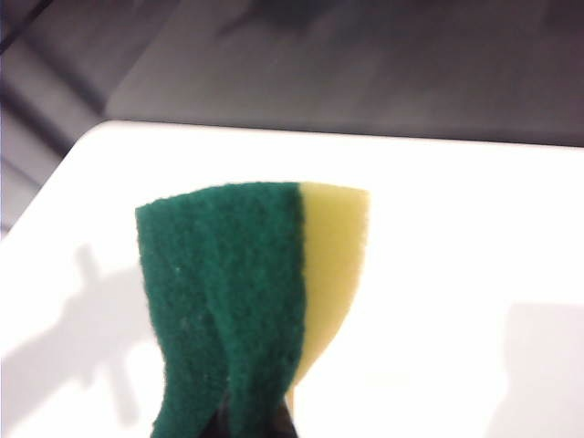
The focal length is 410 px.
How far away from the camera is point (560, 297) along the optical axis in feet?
0.97

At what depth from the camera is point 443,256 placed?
13.33 inches

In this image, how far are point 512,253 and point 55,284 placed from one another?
452mm

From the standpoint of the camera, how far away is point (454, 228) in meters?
0.35

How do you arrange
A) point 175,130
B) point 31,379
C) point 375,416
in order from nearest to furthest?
point 375,416 < point 31,379 < point 175,130

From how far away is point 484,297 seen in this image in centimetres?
31.0

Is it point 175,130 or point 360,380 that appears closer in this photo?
point 360,380

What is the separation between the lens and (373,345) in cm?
31.3

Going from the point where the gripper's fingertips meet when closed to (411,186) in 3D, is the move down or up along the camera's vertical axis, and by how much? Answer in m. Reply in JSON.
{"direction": "up", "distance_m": 0.066}

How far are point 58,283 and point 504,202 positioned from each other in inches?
17.82

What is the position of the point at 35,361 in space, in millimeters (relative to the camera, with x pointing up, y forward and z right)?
(-139, 401, -253)

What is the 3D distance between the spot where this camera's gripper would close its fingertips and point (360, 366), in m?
0.23

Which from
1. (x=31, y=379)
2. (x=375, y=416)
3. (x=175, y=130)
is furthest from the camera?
(x=175, y=130)

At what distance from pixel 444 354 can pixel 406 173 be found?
0.17 metres

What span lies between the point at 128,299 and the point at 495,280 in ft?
1.09

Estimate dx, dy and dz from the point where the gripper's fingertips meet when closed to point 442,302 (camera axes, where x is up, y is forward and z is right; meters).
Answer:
(-0.027, 0.222, 0.119)

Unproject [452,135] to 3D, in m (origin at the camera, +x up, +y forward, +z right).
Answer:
(0.082, 0.415, 0.154)

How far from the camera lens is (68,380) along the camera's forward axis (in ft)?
1.24

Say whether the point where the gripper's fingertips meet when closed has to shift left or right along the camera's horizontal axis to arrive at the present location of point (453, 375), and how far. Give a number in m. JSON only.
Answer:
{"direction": "right", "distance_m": 0.116}

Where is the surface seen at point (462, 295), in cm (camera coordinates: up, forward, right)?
(-5.9, 31.6, 12.5)

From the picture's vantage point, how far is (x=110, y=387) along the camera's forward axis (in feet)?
1.18

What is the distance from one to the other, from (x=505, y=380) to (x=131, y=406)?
28.6cm

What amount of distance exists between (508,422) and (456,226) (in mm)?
150

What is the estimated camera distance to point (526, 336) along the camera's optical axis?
28.6 cm

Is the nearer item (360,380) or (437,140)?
(360,380)

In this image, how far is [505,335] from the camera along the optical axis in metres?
0.29

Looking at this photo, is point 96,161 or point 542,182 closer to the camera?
point 542,182
